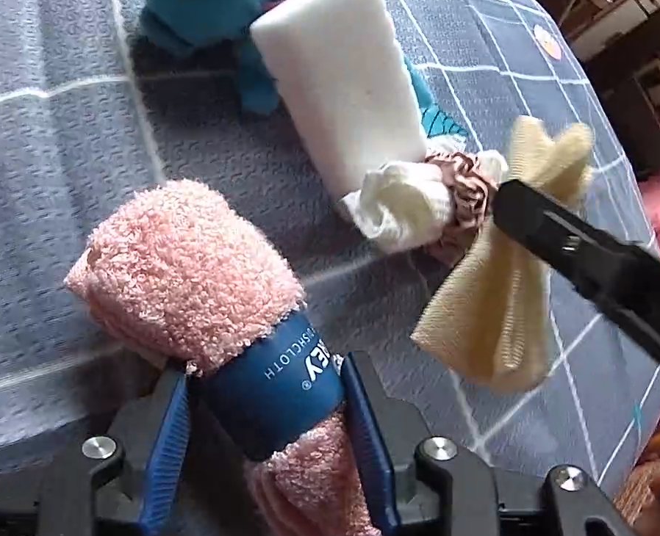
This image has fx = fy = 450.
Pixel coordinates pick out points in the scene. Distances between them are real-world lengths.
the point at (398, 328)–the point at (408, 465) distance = 4.9 in
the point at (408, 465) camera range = 3.1 in
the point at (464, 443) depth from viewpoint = 8.0 in
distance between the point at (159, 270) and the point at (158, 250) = 0.2 in
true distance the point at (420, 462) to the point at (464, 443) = 5.6 in
